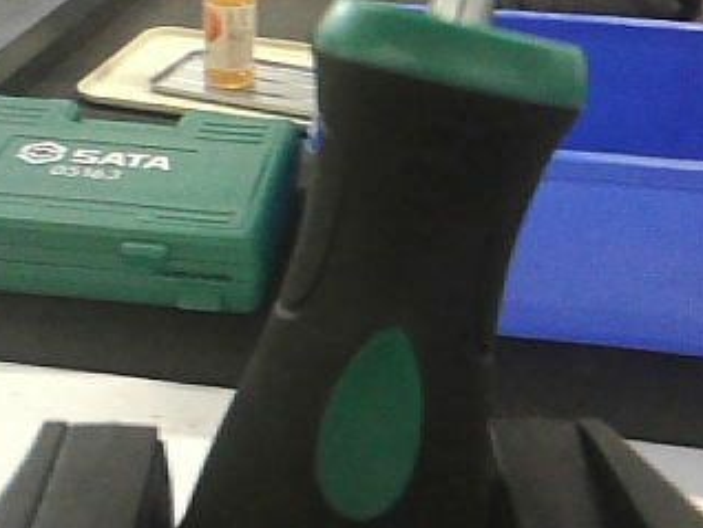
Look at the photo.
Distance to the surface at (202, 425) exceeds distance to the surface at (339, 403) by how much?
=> 29.4 inches
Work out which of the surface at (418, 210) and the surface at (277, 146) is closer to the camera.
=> the surface at (418, 210)
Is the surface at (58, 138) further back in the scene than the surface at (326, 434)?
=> yes
